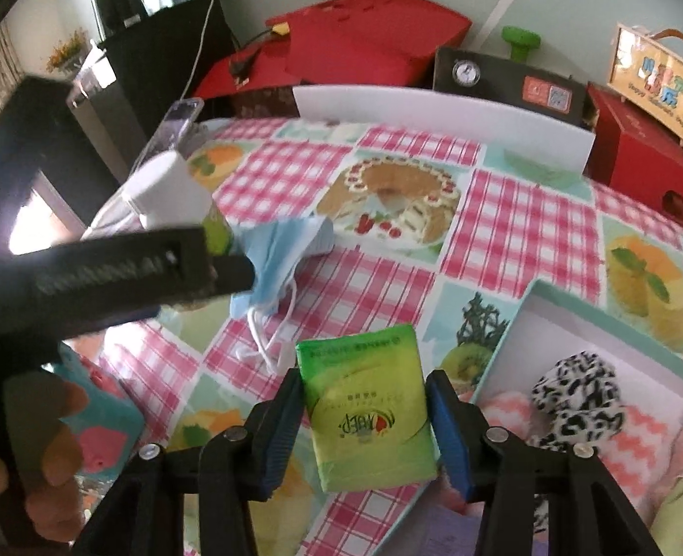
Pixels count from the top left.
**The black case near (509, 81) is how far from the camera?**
24.3 centimeters

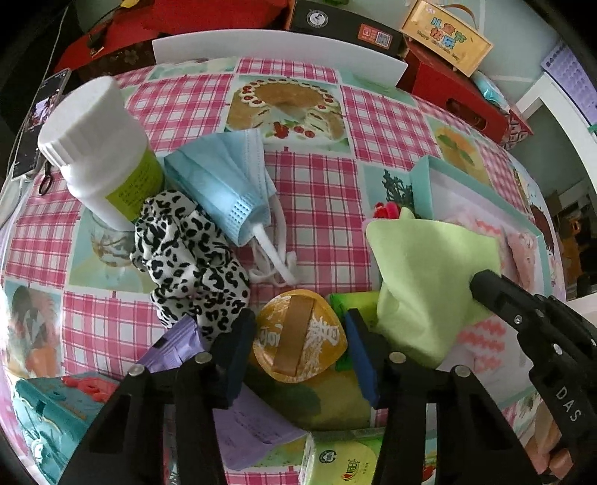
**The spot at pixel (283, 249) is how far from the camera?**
14.1 centimeters

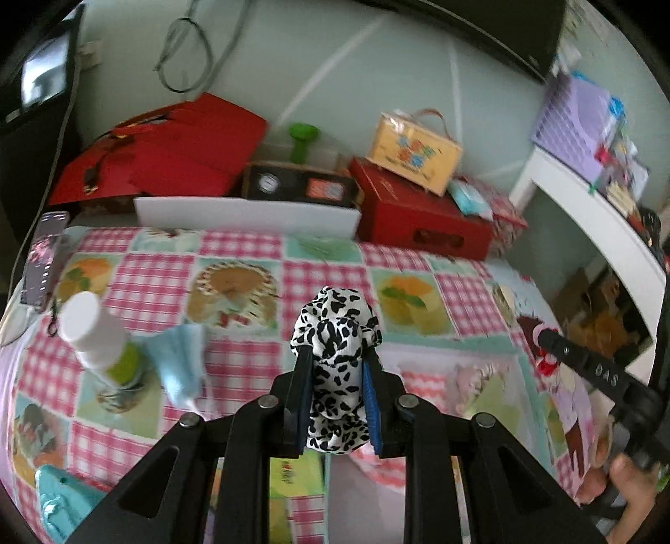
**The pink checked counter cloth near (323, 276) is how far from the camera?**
34.8 centimeters

